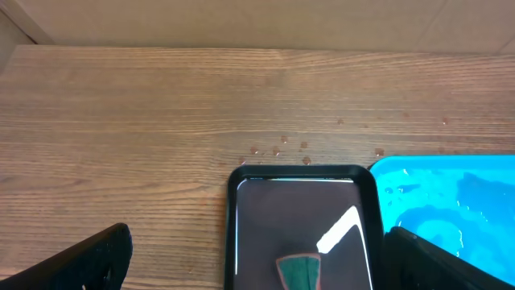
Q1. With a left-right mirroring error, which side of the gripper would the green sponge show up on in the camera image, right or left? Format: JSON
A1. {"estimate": "left"}

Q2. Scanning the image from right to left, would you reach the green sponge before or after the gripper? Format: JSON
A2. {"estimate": "before"}

